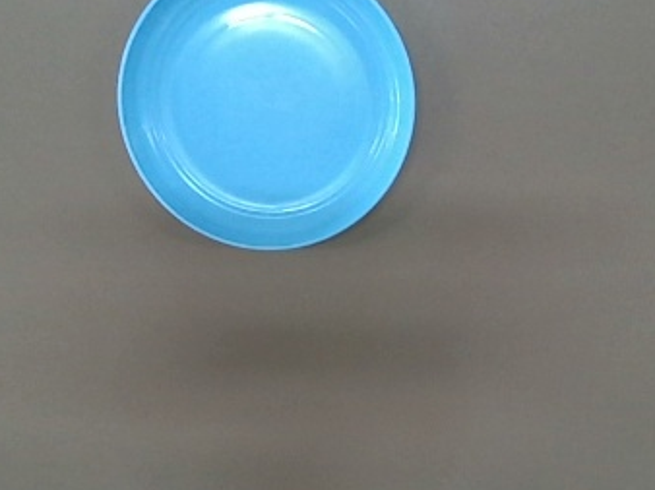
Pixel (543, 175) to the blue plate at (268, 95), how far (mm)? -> Best guess: 200 mm.
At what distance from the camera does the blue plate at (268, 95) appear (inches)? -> The blue plate at (268, 95) sits about 20.2 in away.
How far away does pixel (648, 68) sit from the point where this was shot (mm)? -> It's roughly 511 mm from the lens.
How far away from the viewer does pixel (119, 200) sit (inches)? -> Approximately 21.3 in.
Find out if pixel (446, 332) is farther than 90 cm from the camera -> No.
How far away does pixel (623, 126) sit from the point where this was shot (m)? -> It's 0.522 m away.
